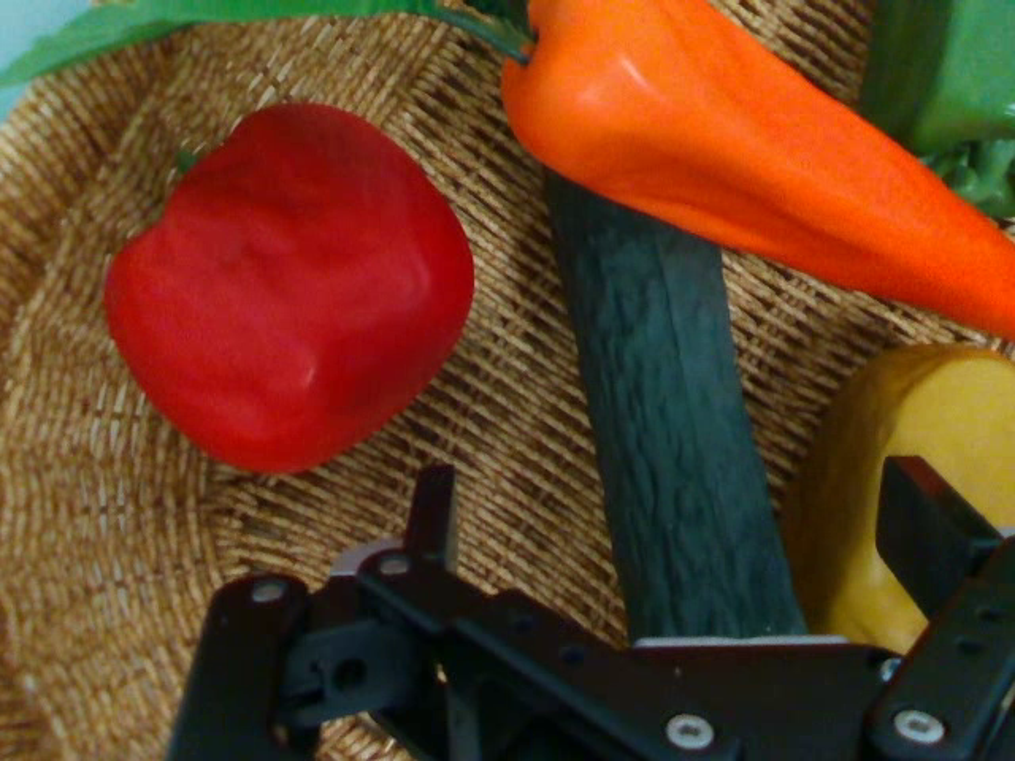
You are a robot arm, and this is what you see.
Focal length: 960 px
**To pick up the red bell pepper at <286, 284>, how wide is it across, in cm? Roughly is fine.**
8 cm

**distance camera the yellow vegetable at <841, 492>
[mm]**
221 mm

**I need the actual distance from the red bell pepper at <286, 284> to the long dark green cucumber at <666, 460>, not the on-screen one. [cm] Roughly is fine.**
9 cm

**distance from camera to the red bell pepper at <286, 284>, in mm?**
190 mm

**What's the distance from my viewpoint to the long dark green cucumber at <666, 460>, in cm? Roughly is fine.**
20 cm

